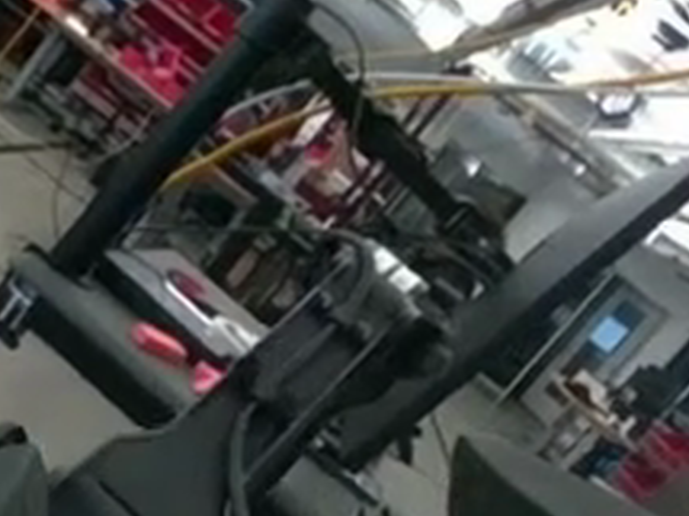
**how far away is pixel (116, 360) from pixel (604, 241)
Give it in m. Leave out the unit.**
0.48

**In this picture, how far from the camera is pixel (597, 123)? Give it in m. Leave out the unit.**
5.05

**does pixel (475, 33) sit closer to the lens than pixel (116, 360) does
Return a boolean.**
false

